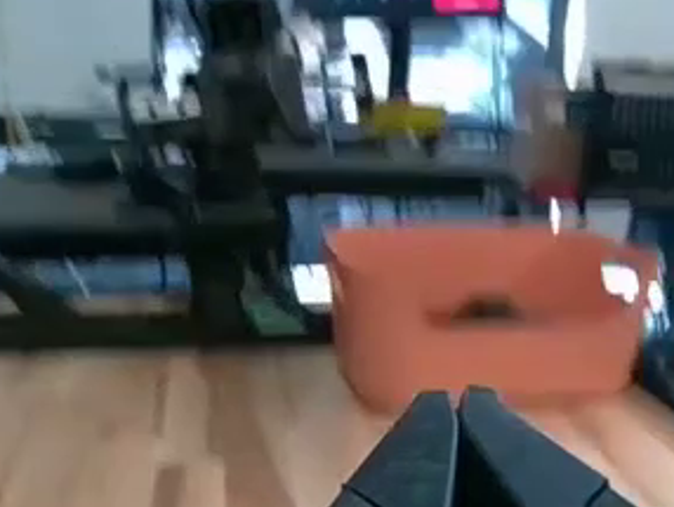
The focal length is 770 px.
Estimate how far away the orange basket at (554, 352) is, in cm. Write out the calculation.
Real size ≈ 25.0 cm
Edge pixels: (333, 321), (644, 307)
Size in pixels = √((644 - 333)² + (321 - 307)²) = 311 px
Depth = focal length · real size / size in pixels = 770 · 25.0 / 311 = 61.9 cm
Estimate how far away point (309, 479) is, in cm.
50.2
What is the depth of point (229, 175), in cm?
69.0
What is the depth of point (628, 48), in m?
3.634
